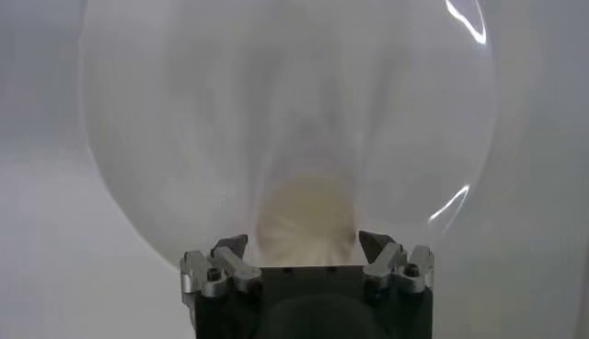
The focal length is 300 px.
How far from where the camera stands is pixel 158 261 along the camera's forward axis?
0.241m

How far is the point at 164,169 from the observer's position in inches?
9.00

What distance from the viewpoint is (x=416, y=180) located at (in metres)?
0.279

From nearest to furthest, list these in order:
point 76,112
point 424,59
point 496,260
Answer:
point 76,112, point 424,59, point 496,260

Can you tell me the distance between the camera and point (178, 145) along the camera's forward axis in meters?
0.230

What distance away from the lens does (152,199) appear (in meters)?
0.228

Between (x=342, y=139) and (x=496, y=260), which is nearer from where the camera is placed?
(x=342, y=139)

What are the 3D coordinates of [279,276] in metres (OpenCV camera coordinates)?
(-0.009, 0.054, 0.161)

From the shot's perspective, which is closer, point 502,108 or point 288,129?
point 288,129

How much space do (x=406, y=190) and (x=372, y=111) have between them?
79 millimetres

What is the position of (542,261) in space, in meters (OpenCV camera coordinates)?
(0.269, 0.094, 0.328)

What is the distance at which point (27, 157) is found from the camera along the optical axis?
21.4 centimetres

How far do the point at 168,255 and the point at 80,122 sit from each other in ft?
0.389

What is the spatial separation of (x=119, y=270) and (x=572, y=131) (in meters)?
0.454

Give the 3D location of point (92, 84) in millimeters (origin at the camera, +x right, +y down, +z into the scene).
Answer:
(-136, -60, 200)

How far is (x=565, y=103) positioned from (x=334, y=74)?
25.3 centimetres

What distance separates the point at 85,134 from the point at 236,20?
5.54 inches

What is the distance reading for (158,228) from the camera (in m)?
0.233

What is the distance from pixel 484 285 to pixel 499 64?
0.222 metres

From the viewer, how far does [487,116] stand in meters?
0.270

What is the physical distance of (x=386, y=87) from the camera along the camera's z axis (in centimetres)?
26.3

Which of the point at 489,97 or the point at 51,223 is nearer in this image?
the point at 51,223

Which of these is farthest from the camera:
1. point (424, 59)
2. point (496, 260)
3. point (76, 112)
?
point (496, 260)
